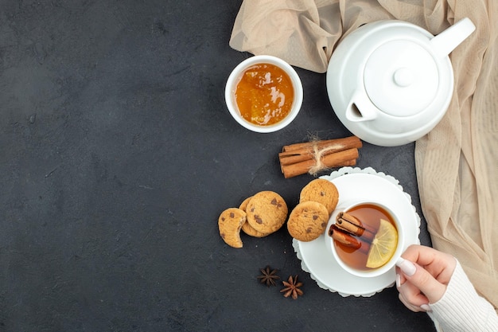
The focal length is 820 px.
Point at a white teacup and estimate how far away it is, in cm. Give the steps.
Pixel: (373, 270)
Edges: (333, 212), (394, 264)
Span in pixels = √((394 - 333)² + (264 - 212)²) = 80 px
True span ≈ 9.1 cm
Distance from the camera = focal length × true span / span in pixels = 820 × 9.1 / 80 = 93.3 cm
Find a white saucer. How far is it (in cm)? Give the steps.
Pixel: (347, 194)
Edges: (328, 288), (387, 175)
Span in pixels = √((387 - 328)² + (288 - 175)²) = 127 px
True span ≈ 15.6 cm
Distance from the camera = focal length × true span / span in pixels = 820 × 15.6 / 127 = 100.7 cm
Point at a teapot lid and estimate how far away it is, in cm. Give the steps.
Pixel: (402, 78)
Edges: (374, 50), (428, 105)
Span in pixels = √((428 - 374)² + (105 - 50)²) = 77 px
True span ≈ 8.8 cm
Distance from the camera = focal length × true span / span in pixels = 820 × 8.8 / 77 = 93.7 cm
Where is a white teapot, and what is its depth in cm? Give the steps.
Pixel: (394, 80)
Edges: (338, 117), (473, 25)
Span in pixels = √((473 - 338)² + (117 - 25)²) = 163 px
True span ≈ 19.0 cm
Distance from the camera = focal length × true span / span in pixels = 820 × 19.0 / 163 = 95.6 cm
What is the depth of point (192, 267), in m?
1.06
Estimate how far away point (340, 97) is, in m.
0.98
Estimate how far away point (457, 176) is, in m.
1.04
